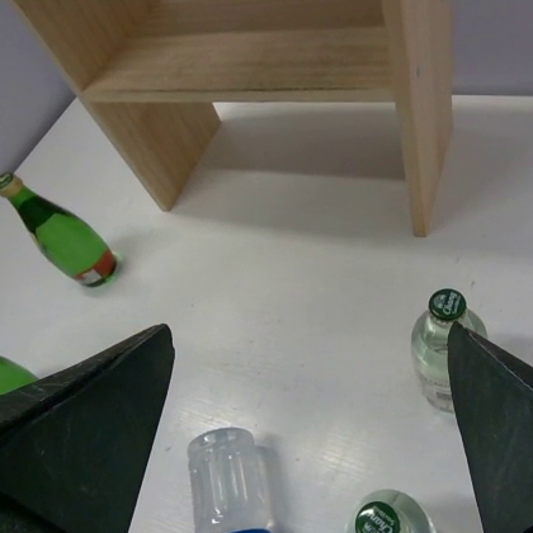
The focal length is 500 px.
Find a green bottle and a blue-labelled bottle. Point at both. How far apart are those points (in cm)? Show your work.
Green bottle: at (65, 239), depth ≈ 62.7 cm
Blue-labelled bottle: at (229, 487), depth ≈ 44.7 cm
Gap in the image plane ≈ 33.8 cm
Depth gap = 62.7 - 44.7 = 18.0 cm
Total distance = sqrt(gap in the image plane^2 + depth gap^2) = sqrt(33.8^2 + 18.0^2) = 38.3 cm
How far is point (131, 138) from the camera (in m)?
0.654
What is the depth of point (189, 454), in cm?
47.8
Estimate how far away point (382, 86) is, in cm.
45.0
